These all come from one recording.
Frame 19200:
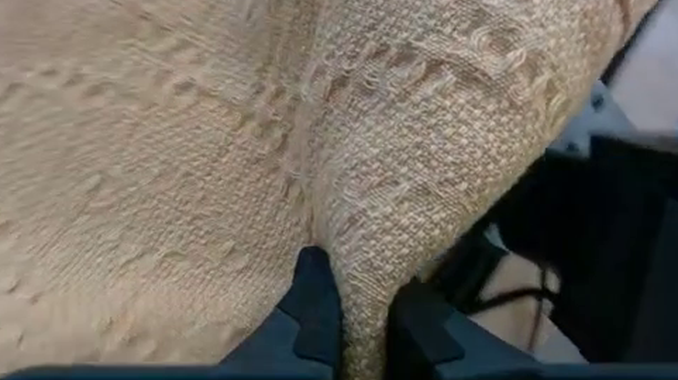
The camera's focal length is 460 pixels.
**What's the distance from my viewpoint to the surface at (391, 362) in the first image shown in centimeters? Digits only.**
7.2

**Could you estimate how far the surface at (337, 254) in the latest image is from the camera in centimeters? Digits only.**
9.0

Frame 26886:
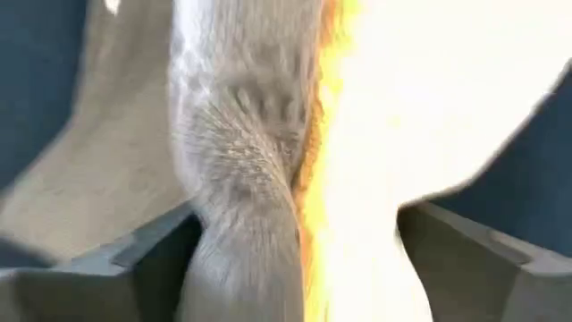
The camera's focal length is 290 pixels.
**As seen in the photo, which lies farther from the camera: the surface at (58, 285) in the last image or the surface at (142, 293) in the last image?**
surface at (142, 293) in the last image

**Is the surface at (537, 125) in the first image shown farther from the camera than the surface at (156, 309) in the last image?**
yes

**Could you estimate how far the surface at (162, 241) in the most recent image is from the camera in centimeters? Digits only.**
7.0

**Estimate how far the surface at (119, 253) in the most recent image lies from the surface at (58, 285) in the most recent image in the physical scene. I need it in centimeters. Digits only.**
2.0

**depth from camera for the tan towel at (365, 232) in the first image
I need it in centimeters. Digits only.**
8.8

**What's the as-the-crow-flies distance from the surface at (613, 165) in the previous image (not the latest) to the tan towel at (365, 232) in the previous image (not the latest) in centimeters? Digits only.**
9.8

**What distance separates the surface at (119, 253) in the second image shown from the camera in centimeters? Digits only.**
6.2

